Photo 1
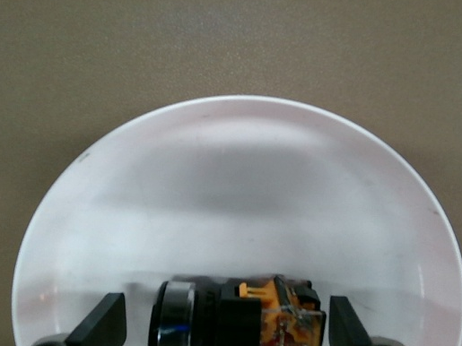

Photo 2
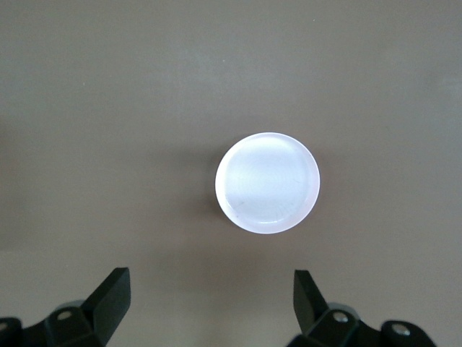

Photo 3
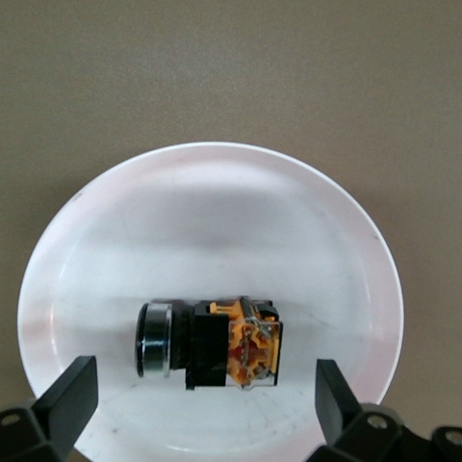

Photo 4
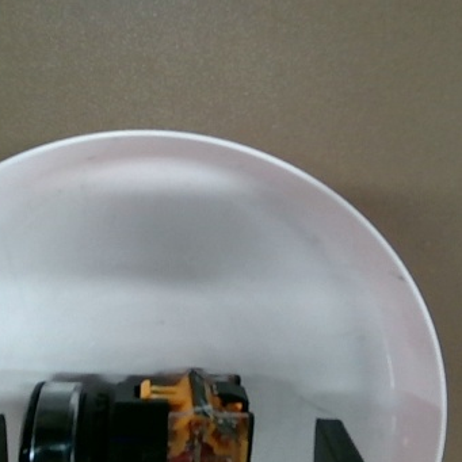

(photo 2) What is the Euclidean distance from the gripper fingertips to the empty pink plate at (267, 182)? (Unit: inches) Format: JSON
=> {"estimate_in": 14.1}
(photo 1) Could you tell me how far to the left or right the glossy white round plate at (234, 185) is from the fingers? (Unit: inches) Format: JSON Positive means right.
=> {"right_in": 0.1}
